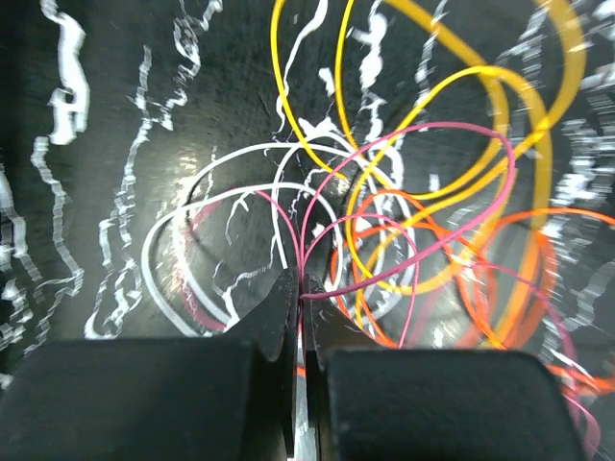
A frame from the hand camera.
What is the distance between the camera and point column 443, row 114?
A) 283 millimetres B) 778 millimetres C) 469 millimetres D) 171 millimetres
D)
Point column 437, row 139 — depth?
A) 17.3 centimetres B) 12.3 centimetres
A)
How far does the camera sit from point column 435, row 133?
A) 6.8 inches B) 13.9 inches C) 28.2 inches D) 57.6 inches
A)
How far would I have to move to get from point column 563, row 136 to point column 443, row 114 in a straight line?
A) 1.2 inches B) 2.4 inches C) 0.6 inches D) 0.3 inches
B)
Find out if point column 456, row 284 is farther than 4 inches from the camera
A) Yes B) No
A)
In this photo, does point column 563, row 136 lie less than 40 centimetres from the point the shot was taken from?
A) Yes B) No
A)
